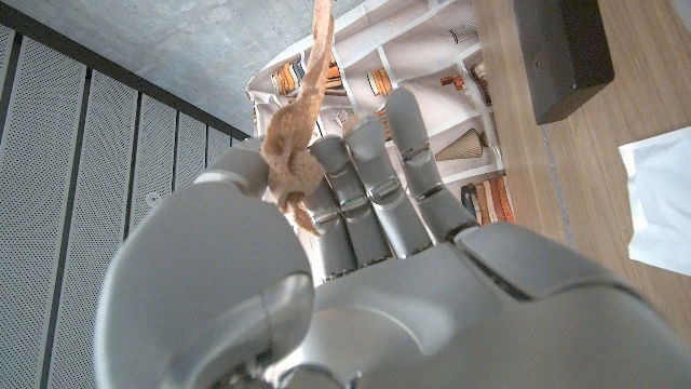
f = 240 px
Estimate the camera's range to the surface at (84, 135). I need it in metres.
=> roughly 1.062 metres
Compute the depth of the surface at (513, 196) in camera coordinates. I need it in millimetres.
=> roughly 585 millimetres
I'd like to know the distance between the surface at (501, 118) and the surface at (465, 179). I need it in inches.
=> roughly 6.2 inches
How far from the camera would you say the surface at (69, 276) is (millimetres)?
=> roughly 956 millimetres
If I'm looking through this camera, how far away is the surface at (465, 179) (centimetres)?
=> roughly 65.6 centimetres
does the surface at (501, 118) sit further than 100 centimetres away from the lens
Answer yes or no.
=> no
